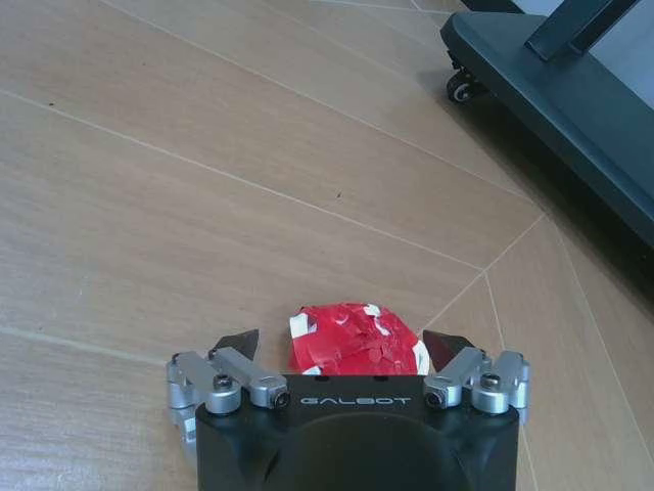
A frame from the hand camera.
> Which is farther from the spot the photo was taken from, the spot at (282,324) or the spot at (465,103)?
spot at (465,103)
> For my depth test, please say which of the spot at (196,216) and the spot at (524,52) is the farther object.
spot at (524,52)
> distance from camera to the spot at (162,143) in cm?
27.5
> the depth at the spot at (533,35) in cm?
50.7
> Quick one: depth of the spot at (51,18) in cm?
29.3
